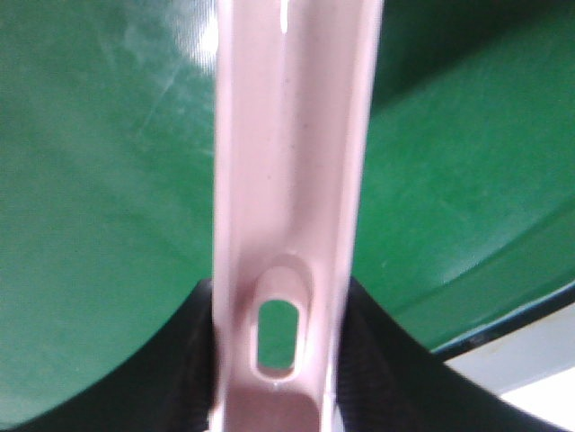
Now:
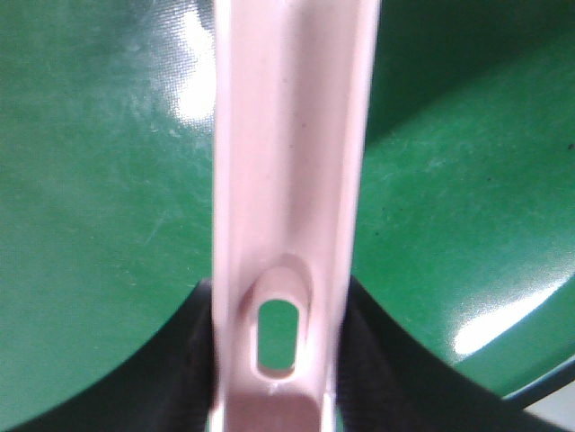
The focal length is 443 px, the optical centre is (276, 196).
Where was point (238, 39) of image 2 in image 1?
moved
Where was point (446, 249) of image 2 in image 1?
[498, 115]
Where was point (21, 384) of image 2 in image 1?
[24, 271]
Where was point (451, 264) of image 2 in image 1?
[500, 134]
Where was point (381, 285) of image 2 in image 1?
[417, 161]
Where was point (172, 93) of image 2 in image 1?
out of view
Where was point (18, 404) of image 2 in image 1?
[21, 294]
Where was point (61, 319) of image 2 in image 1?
[67, 194]
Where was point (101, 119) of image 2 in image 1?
out of view
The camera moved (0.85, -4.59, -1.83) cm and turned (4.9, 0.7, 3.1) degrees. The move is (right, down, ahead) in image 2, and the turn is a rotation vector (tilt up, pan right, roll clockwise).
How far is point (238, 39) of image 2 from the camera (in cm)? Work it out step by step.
In image 1: it moved, so can't triangulate
Estimated depth ≈ 9.9 cm
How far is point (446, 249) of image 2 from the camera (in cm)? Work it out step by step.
In image 1: (498, 115)
Lens distortion: small
Corrected for the turn = (498, 115) rotated by (-4.9, -0.7, -3.1) degrees = (485, 143)
Parallax in y = 143 - 249 = -106 px
Pixels from centre = 143 - 196 = -53 px
Depth = (focal length · move down - pixels from centre · move ahead) / parallax = (443 · (-4.59) - (-53) · (-1.83)) / (-106) = (-2033.37 - 96.99) / (-106) = -2130.36 / (-106) = 20.1 cm
